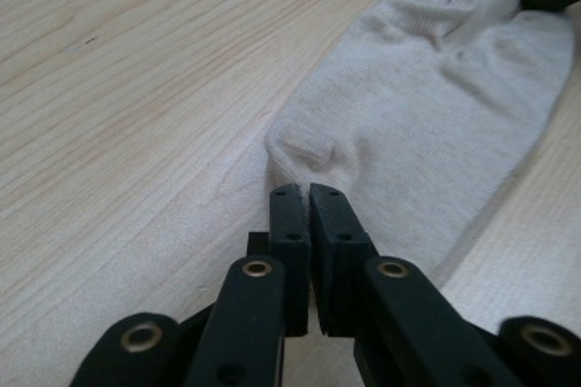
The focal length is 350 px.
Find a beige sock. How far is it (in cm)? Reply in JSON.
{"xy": [410, 124], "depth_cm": 13.5}
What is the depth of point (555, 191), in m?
0.134
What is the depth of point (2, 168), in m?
0.139
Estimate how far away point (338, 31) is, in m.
0.172
